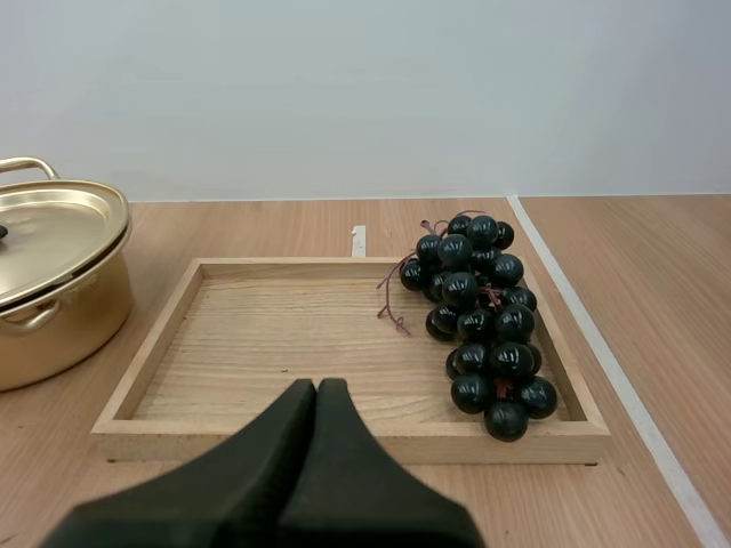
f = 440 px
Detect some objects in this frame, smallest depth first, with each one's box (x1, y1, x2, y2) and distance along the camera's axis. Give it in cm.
gold metal pot: [0, 158, 132, 390]; 24.8 cm
black grape bunch: [378, 211, 557, 442]; 27.0 cm
wooden tray: [93, 258, 609, 464]; 30.1 cm

